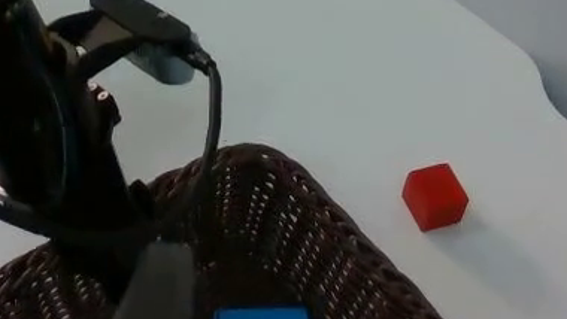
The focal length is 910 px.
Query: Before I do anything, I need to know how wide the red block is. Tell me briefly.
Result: Around 3.6 cm across.
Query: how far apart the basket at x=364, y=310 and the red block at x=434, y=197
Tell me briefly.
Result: About 10.3 cm, straight-line.
